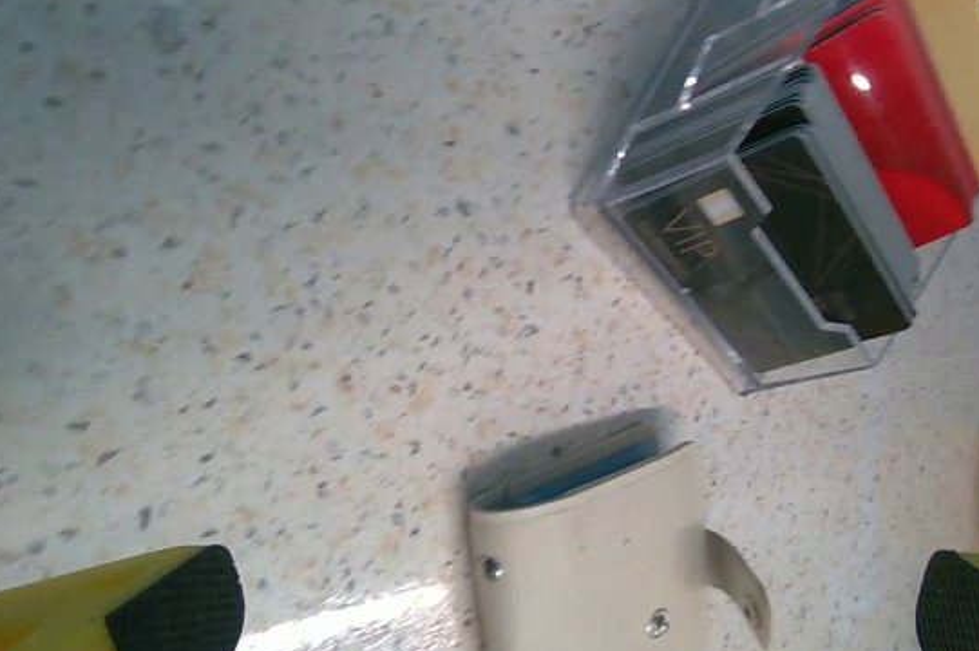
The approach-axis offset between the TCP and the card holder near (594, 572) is 7.4cm.
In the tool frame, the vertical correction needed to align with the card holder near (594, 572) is 7.4cm down.
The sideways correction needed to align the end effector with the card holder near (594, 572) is 0.5cm right.
